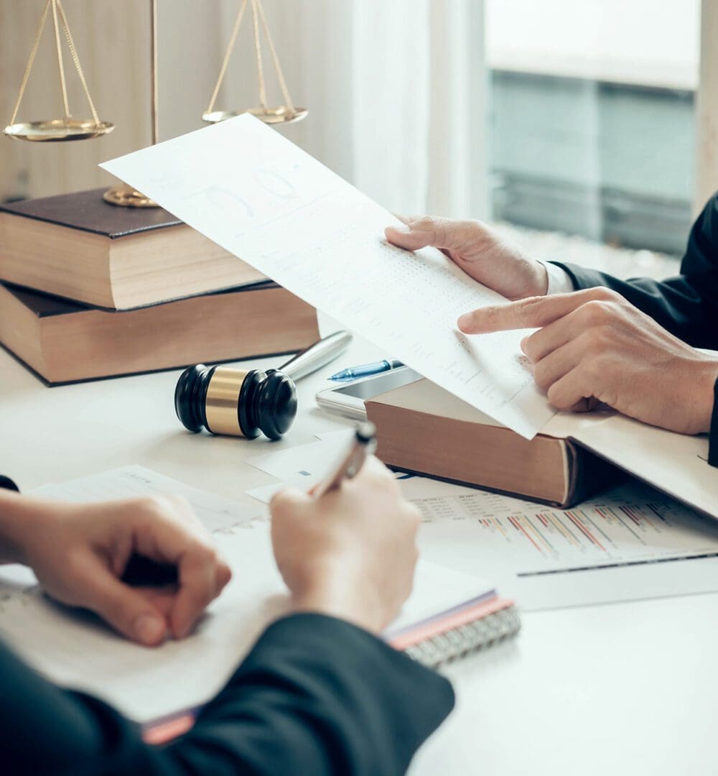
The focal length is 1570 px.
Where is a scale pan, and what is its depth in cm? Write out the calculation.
Location: (260, 114)
Edge pixels: (202, 116), (308, 113)
Apparent size = √((308 - 202)² + (116 - 113)²) = 106 px
True size ≈ 9.1 cm
Distance = focal length · true size / apparent size = 1570 · 9.1 / 106 = 134.8 cm
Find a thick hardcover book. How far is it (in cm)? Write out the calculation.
Location: (480, 447)
Edge pixels: (368, 413), (603, 485)
Apparent size = √((603 - 368)² + (485 - 413)²) = 246 px
True size ≈ 15.6 cm
Distance = focal length · true size / apparent size = 1570 · 15.6 / 246 = 99.6 cm
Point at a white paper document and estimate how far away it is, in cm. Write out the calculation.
Location: (337, 258)
Edge pixels: (163, 143), (551, 409)
Apparent size = √((551 - 163)² + (409 - 143)²) = 470 px
True size ≈ 31.5 cm
Distance = focal length · true size / apparent size = 1570 · 31.5 / 470 = 105.2 cm
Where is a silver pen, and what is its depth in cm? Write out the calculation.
Location: (350, 459)
Edge pixels: (319, 497), (375, 428)
Apparent size = √((375 - 319)² + (497 - 428)²) = 89 px
True size ≈ 4.5 cm
Distance = focal length · true size / apparent size = 1570 · 4.5 / 89 = 79.4 cm
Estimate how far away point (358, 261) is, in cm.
105.9
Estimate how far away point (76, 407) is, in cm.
117.1
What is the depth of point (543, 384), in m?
1.029
